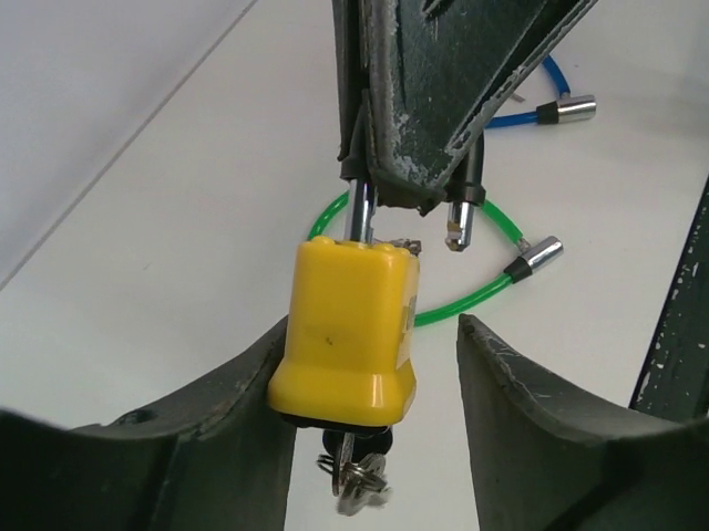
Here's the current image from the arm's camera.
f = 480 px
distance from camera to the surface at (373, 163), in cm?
Close to 9 centimetres.
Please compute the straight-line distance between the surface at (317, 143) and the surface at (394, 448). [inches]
approx 15 inches
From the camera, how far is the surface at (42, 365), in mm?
About 560 millimetres from the camera.
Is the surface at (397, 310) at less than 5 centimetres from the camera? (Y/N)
N
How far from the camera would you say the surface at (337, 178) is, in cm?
Estimated at 57 centimetres.
